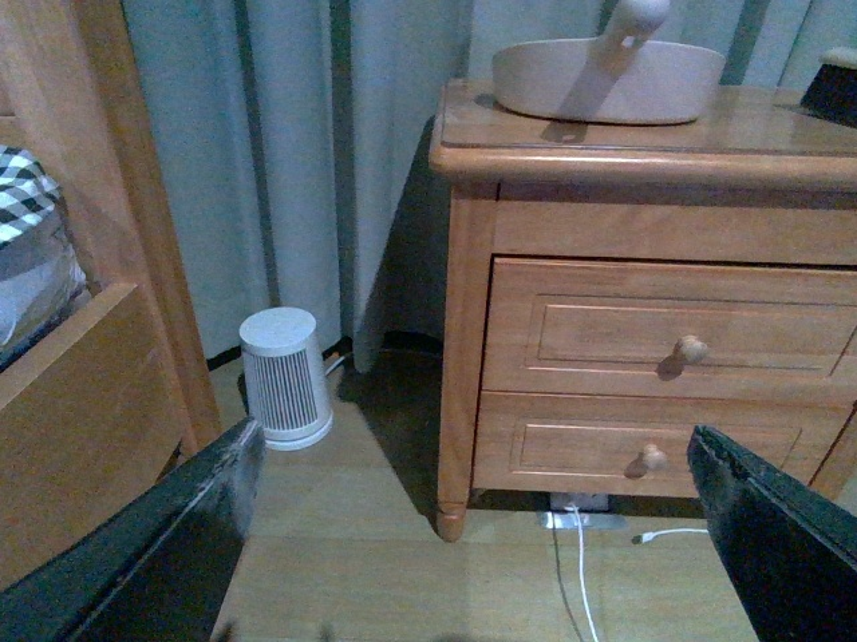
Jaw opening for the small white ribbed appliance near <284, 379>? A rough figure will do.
about 12 cm
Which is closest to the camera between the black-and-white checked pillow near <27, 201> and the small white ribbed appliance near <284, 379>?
the black-and-white checked pillow
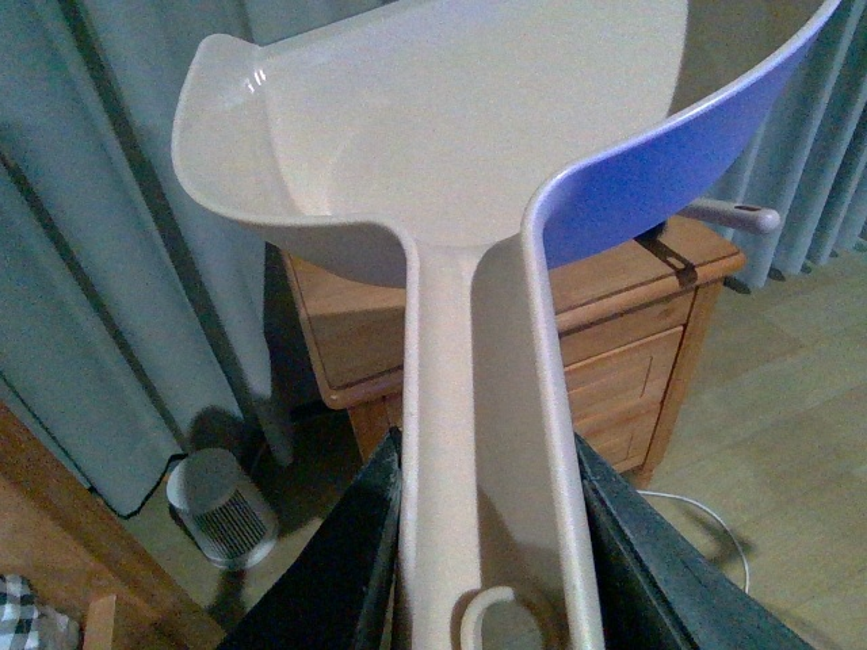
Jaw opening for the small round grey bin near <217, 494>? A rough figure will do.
about 12 cm
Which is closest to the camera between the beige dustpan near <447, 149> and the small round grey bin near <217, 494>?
the beige dustpan
